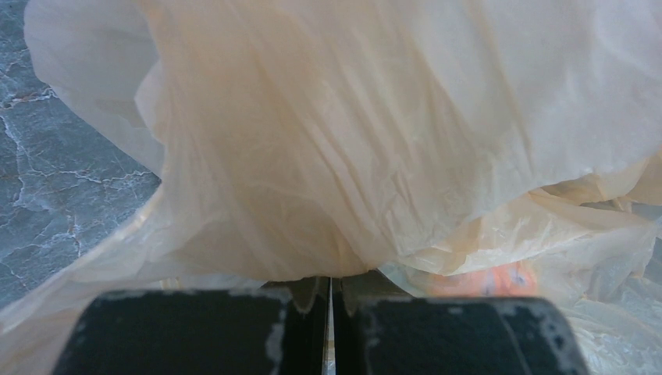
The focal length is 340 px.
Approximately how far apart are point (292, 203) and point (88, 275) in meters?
0.110

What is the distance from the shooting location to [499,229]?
0.140 m

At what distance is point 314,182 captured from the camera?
0.328ft

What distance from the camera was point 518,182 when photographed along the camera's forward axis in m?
0.118

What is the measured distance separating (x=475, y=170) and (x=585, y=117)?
4.2cm

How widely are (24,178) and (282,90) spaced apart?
0.430 ft

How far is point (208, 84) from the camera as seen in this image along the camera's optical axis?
0.097 m

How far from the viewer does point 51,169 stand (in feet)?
0.484

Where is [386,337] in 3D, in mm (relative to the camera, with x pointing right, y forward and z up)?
(5, 31, -14)

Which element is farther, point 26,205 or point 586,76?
point 26,205

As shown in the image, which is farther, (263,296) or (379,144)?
(379,144)

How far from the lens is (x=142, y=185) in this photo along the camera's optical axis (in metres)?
0.156

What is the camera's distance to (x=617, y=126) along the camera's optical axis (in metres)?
0.116

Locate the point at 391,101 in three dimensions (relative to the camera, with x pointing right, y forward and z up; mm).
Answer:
(16, 101, 26)

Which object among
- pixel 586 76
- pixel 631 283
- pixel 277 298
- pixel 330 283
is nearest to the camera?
pixel 277 298

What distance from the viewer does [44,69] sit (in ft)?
0.476

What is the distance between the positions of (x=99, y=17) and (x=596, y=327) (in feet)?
0.925

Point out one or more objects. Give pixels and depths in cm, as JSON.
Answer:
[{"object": "plastic bag", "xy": [351, 141], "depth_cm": 10.0}]
